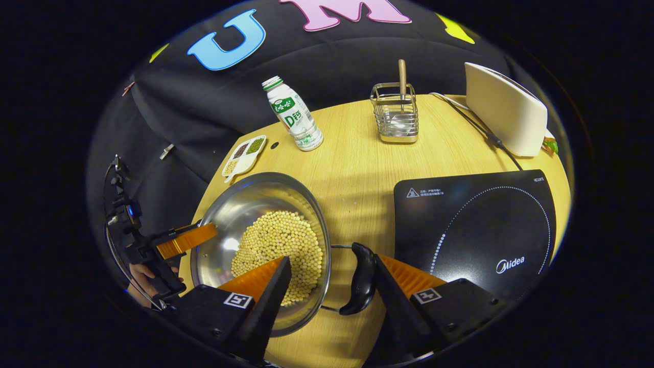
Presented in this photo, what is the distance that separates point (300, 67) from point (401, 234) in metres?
0.659

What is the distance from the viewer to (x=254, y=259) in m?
0.234

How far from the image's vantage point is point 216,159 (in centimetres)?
81.4

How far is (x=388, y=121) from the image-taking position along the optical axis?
0.843 feet

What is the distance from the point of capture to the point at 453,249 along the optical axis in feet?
0.376

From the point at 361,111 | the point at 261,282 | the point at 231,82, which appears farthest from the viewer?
the point at 231,82

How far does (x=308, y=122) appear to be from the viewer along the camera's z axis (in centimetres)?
32.2

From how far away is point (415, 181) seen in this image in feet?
0.574

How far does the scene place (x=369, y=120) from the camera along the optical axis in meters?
0.367

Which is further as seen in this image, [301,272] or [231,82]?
[231,82]

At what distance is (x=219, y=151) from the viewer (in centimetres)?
77.5

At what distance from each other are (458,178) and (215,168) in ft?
3.519

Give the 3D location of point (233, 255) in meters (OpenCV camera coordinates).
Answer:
(-0.179, 0.144, 0.247)

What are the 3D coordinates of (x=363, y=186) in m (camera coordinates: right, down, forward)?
(0.059, -0.003, 0.267)

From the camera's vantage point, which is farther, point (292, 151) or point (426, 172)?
point (292, 151)

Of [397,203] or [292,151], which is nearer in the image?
[397,203]

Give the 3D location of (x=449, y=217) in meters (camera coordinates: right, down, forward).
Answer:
(0.128, 0.035, 0.134)

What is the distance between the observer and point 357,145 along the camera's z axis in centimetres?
33.0

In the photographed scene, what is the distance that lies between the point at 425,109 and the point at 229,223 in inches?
20.89

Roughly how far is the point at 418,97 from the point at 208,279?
0.702m

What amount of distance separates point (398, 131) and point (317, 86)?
44.9 centimetres

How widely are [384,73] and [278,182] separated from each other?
59.1cm

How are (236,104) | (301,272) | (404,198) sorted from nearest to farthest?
(404,198) → (301,272) → (236,104)
